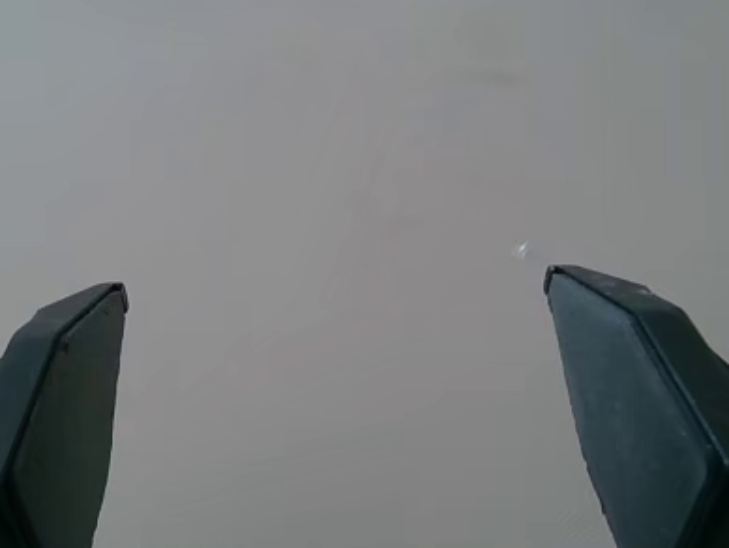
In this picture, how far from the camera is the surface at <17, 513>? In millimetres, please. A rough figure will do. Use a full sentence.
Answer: The distance from the camera to the surface at <17, 513> is 78mm.
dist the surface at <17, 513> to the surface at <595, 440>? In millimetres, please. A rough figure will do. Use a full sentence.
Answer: As the crow flies, the surface at <17, 513> to the surface at <595, 440> is 75mm.
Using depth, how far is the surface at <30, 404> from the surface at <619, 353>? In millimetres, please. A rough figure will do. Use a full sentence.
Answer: As the crow flies, the surface at <30, 404> to the surface at <619, 353> is 74mm.
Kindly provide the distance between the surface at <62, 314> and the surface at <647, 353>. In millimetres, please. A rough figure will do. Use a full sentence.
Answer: A straight line from the surface at <62, 314> to the surface at <647, 353> would be 78mm long.
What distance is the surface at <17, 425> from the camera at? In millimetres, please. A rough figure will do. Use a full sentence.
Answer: The surface at <17, 425> is at a depth of 81mm.
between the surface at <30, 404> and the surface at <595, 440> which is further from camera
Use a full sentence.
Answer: As for the surface at <30, 404> and the surface at <595, 440>, the farther away is the surface at <595, 440>.
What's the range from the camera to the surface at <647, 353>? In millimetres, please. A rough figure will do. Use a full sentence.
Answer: The distance from the camera to the surface at <647, 353> is 93mm.
